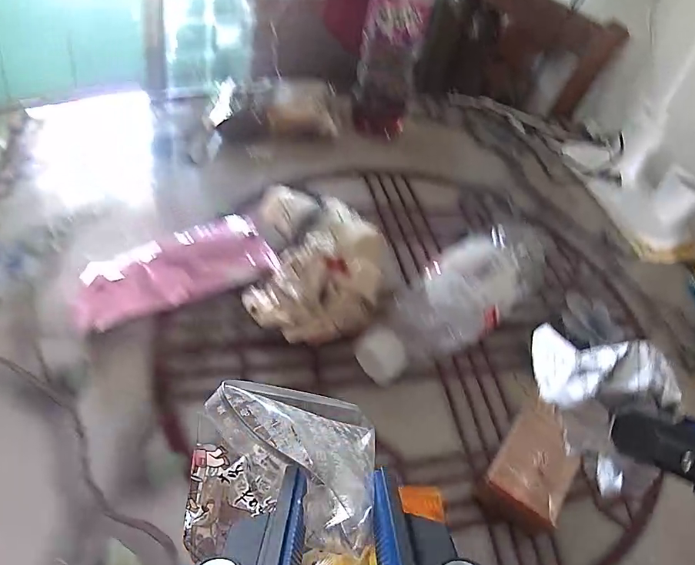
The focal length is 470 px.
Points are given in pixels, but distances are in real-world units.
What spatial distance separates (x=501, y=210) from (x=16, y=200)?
0.51m

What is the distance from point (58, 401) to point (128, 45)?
2.45m

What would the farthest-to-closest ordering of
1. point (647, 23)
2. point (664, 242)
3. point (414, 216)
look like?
point (647, 23)
point (664, 242)
point (414, 216)

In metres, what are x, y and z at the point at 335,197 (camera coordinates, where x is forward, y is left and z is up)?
(0.457, 0.011, 0.083)

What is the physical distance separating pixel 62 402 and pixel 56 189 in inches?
10.21

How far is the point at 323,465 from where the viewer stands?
0.404ft

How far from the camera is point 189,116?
54.0 cm

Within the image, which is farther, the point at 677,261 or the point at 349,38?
the point at 349,38

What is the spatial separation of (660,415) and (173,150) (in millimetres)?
496

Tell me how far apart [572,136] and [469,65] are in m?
0.38

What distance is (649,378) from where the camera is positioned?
15.8 cm

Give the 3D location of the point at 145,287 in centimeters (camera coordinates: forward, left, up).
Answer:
(32.0, 14.5, 0.1)

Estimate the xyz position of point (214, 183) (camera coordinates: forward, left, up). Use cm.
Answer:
(44.7, 12.9, 10.0)

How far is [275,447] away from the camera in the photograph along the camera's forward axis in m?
0.12

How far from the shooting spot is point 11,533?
7.96 inches

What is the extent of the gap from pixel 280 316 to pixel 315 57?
36.73 inches

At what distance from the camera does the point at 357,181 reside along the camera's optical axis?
48.2 centimetres

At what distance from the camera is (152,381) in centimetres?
29.3

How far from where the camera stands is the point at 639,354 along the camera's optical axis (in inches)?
6.47

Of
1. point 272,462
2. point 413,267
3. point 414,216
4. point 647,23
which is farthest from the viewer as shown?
point 647,23

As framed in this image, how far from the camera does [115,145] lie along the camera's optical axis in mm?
482

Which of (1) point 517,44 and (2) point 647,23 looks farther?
(1) point 517,44

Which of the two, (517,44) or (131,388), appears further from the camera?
(517,44)
